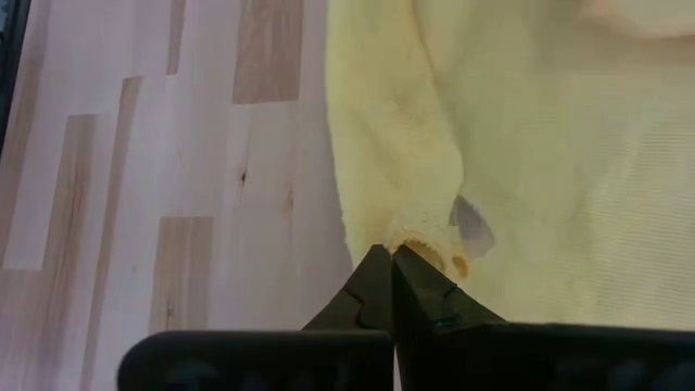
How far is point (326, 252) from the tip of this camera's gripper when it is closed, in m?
0.096

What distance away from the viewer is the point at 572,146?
178mm

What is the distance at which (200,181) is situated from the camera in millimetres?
225

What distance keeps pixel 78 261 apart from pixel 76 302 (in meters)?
0.026

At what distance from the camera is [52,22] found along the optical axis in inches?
10.76

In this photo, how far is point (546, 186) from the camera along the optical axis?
0.178 meters

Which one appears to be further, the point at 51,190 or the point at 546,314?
the point at 51,190

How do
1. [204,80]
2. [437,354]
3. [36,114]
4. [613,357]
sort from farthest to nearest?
[36,114] > [204,80] > [437,354] > [613,357]

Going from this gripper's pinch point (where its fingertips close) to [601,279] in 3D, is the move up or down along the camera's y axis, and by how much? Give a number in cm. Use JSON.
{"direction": "down", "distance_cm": 2.0}

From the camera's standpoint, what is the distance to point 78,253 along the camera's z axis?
0.233m

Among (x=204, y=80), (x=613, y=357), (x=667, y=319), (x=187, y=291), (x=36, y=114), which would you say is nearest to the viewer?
(x=613, y=357)

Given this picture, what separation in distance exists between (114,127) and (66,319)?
0.429ft

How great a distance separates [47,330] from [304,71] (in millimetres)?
237

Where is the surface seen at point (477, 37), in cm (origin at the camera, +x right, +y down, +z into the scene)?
(7.2, -9.1, 19.7)

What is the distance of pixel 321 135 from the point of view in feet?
0.703

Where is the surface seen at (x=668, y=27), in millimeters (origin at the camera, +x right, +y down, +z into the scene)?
(164, -88, 180)

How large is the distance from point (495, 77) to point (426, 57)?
0.040 meters

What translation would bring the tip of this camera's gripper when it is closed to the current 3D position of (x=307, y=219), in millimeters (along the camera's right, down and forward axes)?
(-34, -6, 98)

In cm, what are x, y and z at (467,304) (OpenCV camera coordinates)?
(2.3, 2.0, 6.8)

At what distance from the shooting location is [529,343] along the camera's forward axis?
0.115 ft

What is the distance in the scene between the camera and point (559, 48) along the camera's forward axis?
0.615ft

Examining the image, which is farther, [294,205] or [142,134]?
[142,134]

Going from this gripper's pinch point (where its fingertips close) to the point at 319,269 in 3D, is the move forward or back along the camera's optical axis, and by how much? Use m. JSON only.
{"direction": "forward", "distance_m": 0.092}

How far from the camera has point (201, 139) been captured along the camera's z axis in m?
0.230

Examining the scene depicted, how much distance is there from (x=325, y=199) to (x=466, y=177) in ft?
0.261

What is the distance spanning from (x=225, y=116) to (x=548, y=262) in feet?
0.677

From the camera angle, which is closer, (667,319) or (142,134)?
(667,319)
